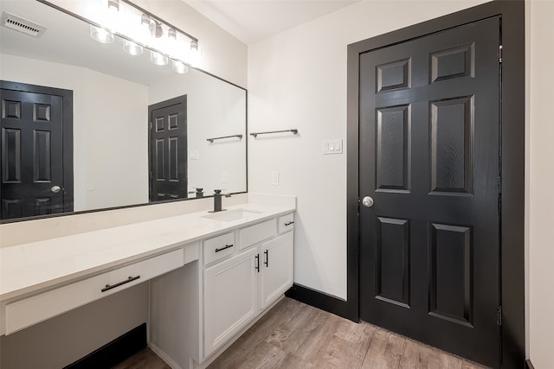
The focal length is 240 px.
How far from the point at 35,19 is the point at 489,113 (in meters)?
2.41

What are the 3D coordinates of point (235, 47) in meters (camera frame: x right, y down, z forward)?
(-0.39, -1.27, 2.24)

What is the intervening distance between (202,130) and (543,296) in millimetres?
2318

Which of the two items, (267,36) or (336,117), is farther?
(267,36)

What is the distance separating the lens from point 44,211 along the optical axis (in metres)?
1.20

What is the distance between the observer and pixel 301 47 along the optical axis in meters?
2.04

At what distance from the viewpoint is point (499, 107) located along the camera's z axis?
1.35 meters

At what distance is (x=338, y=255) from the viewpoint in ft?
6.30

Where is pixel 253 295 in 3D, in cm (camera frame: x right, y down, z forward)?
(-16, 77, 166)

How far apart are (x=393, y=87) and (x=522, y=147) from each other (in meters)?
0.78

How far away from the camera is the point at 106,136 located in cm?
143

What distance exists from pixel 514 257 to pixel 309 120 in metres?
1.55

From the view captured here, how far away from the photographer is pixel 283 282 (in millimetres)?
2000

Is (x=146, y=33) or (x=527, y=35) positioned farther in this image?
(x=146, y=33)

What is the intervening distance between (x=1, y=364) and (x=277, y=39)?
8.80 ft

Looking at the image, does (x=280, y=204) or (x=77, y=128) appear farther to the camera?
(x=280, y=204)

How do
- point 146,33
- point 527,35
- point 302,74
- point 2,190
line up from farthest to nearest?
point 302,74 > point 146,33 > point 527,35 > point 2,190

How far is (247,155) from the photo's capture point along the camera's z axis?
2398 millimetres

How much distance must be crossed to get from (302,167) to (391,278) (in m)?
1.06

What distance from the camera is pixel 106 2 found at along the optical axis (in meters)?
1.38

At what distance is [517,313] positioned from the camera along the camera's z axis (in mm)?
1331

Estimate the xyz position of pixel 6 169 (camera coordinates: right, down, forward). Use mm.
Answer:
(-1214, -66, 1090)

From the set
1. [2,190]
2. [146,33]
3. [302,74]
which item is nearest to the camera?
[2,190]
